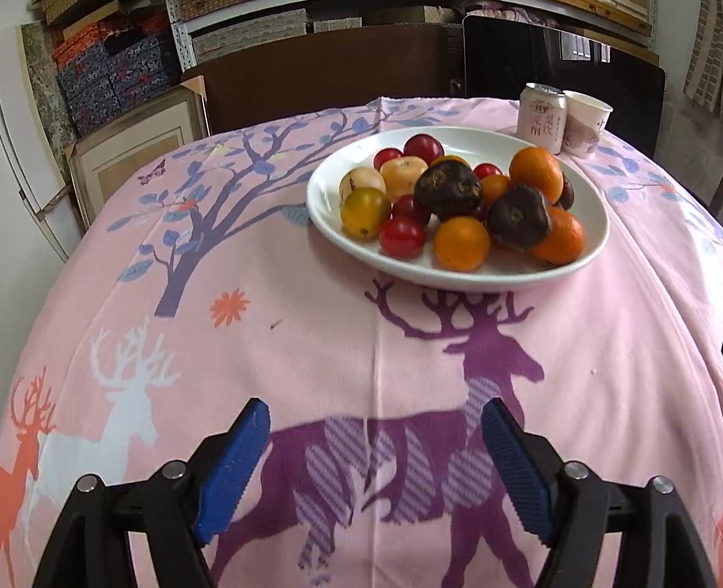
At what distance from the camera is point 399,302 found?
21.3 cm

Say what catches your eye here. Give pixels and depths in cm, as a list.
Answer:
- paper cup (585,122): 31.7 cm
- white plate (488,281): 17.3 cm
- drink can (542,117): 32.7 cm
- big orange (536,171): 20.0 cm

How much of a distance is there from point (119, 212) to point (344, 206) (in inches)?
14.59

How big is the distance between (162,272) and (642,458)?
1.280ft

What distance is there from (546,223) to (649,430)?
14.3 centimetres

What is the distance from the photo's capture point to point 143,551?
0.111 metres

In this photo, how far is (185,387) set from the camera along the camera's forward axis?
7.30 inches

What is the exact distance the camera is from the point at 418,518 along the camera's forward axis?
0.416 ft

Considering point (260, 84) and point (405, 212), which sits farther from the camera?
point (260, 84)

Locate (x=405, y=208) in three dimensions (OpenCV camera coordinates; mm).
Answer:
(31, -61, 229)

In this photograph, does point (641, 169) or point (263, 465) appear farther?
point (641, 169)

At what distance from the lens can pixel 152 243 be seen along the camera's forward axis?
30.4 cm

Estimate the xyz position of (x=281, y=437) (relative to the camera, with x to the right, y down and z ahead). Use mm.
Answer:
(-43, 75, 161)

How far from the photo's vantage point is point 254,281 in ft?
0.793

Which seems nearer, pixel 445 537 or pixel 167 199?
pixel 445 537

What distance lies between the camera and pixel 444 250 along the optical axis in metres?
0.203

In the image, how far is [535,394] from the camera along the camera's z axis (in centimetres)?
16.0

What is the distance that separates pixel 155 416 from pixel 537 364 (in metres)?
0.238
